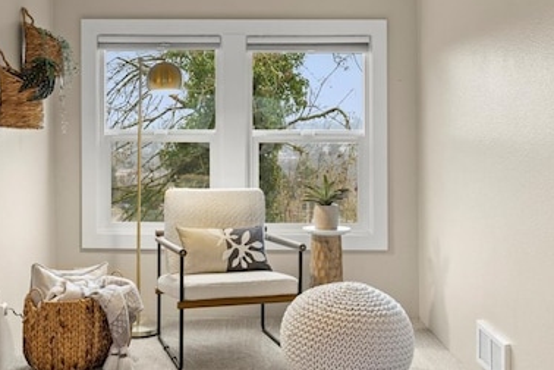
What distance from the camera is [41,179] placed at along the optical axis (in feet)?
13.2

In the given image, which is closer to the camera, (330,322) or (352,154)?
(330,322)

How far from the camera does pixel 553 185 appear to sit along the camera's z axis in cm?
256

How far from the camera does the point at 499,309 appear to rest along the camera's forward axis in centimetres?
309

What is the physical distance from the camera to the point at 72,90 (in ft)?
14.1

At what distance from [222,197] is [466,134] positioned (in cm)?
145

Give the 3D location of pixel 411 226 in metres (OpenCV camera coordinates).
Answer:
(0.85, 0.26, 4.52)

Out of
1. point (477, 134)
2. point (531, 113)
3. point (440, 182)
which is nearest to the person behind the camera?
point (531, 113)

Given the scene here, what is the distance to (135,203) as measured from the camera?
4.50 m

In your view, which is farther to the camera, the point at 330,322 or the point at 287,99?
the point at 287,99

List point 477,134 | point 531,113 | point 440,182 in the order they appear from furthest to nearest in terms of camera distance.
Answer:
point 440,182 → point 477,134 → point 531,113

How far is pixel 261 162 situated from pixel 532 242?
6.99ft

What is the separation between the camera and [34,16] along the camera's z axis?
3.87 m

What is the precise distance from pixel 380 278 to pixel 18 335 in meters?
2.23

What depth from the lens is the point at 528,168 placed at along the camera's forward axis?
9.10 ft

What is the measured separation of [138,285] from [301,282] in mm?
1124

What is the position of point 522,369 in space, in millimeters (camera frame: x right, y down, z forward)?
(955, 716, 2829)

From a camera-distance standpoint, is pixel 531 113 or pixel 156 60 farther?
pixel 156 60

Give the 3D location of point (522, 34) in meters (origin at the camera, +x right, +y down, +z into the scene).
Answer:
(0.98, -0.60, 2.82)

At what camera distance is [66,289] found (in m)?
3.42

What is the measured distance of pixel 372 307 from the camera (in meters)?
3.15

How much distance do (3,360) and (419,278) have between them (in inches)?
99.3

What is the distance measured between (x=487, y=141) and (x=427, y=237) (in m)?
1.20
